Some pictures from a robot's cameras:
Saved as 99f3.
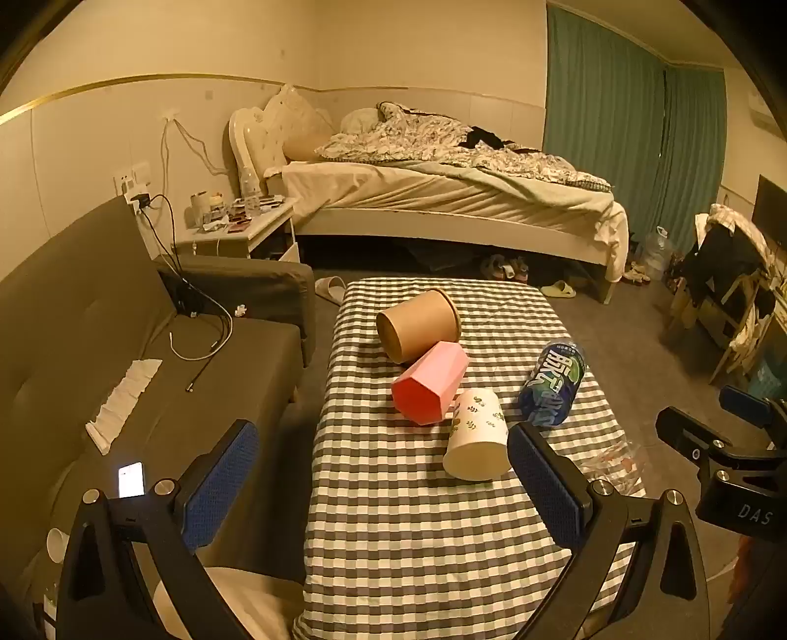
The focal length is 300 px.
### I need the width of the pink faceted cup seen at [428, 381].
2.3 inches

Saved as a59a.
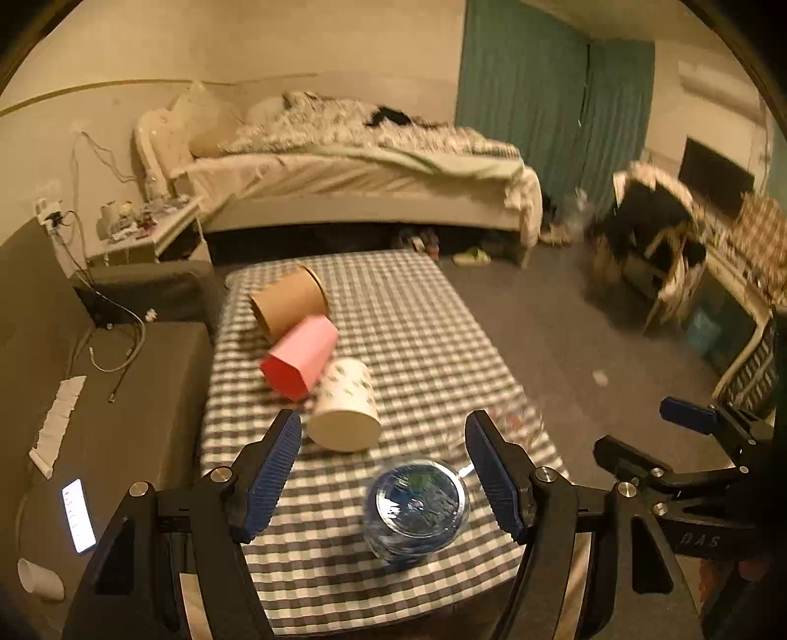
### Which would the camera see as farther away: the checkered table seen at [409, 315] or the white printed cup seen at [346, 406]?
The checkered table

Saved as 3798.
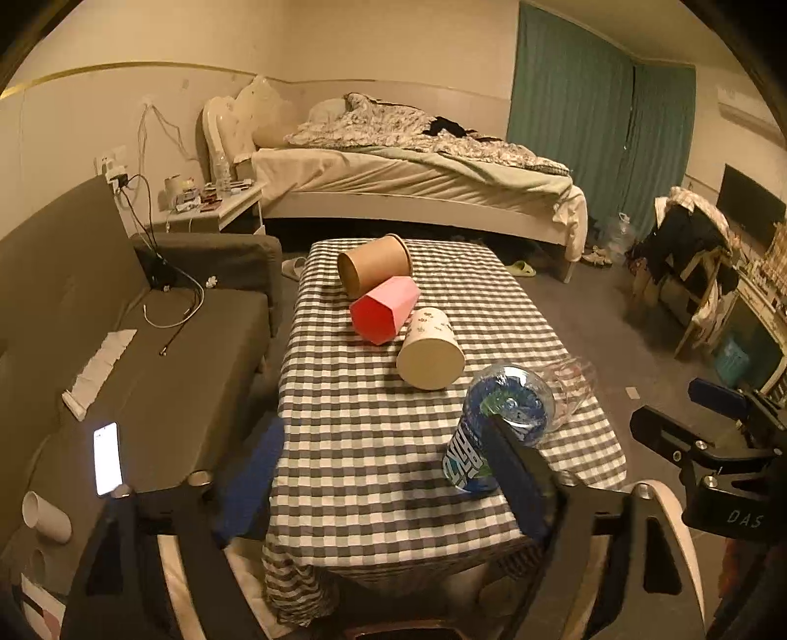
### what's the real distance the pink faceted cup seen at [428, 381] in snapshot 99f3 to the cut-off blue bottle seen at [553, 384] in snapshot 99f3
5.6 inches

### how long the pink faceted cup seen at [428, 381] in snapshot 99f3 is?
4.1 inches

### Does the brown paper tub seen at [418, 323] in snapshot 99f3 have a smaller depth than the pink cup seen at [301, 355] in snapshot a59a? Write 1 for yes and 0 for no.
0

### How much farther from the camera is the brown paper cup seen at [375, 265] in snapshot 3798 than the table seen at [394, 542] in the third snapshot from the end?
7.2 inches

